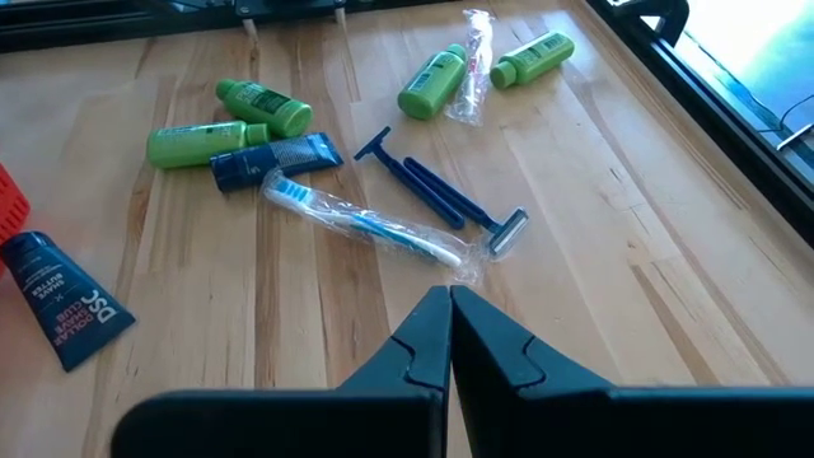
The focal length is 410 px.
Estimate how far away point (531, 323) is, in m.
0.272
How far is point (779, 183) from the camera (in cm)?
32.5
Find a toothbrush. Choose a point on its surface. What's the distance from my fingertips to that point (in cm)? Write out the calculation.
Where the fingertips would meet: at (455, 298), depth ≈ 10.9 cm
Toothbrush: at (293, 195), depth ≈ 32.0 cm
Forward = object depth − fingertip depth = 32.0 − 10.9 = 21.1 cm
Right of the fingertips ≈ -10.6 cm
Down from the fingertips ≈ -4.4 cm
Total distance = √(forward² + right² + down²) = √(21.1² + (-10.6)² + (-4.4)²) = 24.0 cm
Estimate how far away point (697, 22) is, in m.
2.114
